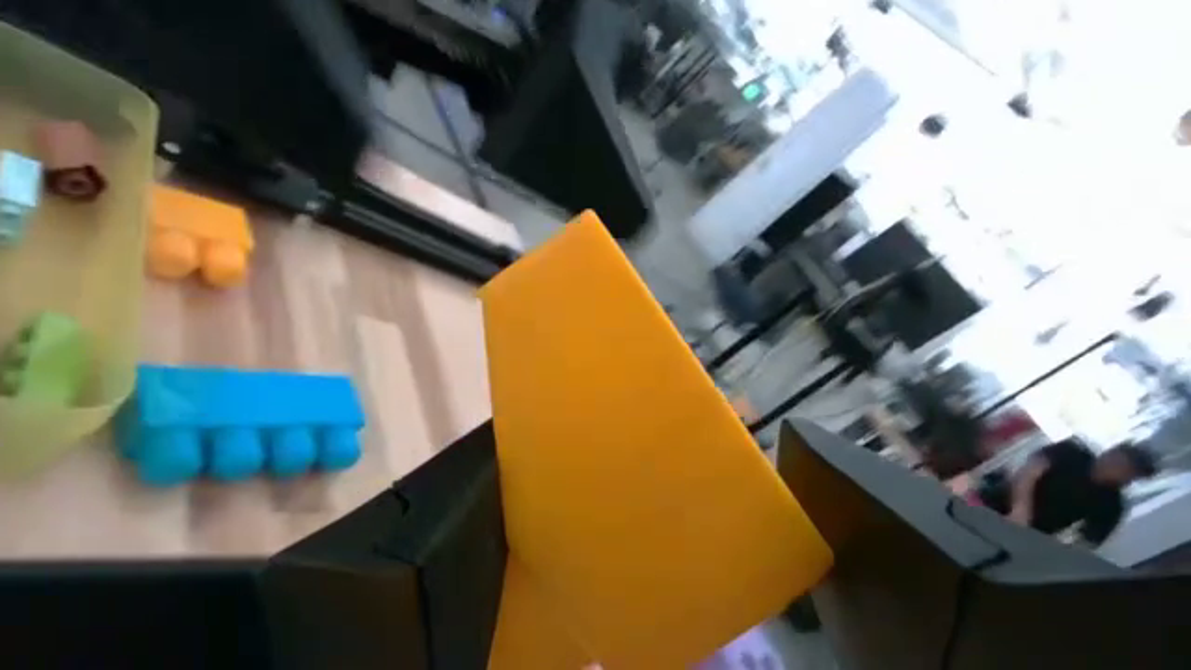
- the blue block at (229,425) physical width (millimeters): 61
